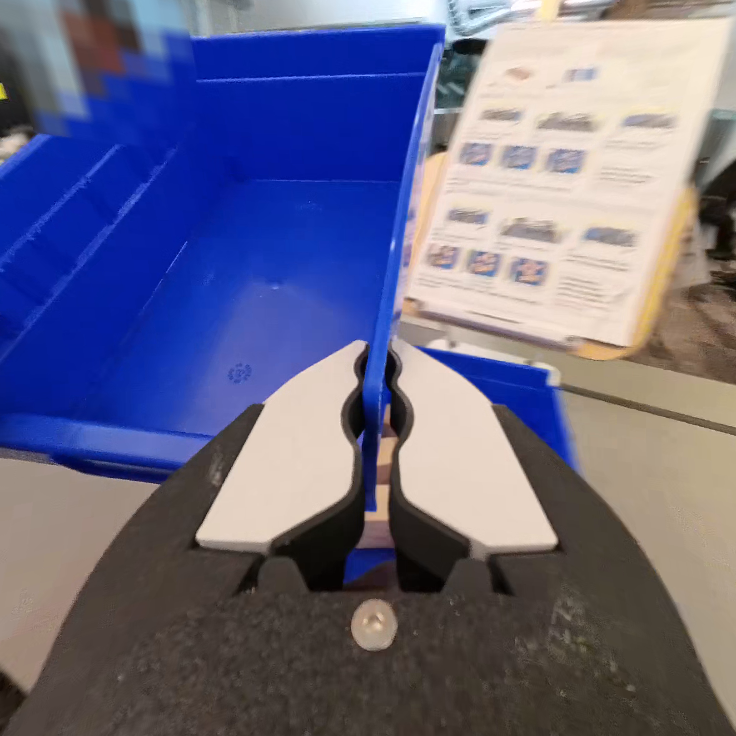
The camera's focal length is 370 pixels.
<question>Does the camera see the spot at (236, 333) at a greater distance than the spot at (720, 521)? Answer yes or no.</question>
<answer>no</answer>
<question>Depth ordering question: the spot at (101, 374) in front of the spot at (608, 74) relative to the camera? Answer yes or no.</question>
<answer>yes</answer>
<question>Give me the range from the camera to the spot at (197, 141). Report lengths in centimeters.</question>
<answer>Its depth is about 30.2 cm.</answer>
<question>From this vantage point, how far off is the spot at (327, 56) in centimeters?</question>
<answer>That's 26.2 cm.</answer>
